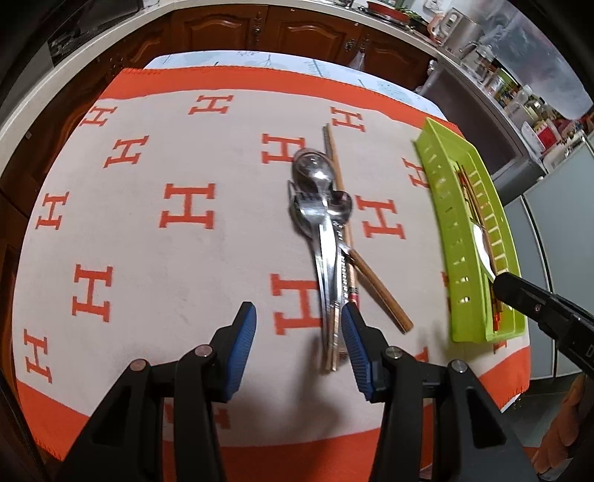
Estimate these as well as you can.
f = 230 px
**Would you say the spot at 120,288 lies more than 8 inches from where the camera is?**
no

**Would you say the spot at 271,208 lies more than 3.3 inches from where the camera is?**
yes

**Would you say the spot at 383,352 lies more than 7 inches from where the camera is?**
no

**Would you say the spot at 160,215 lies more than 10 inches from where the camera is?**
no

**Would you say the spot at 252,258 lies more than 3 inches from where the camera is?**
yes

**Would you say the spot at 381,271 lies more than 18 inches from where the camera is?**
no

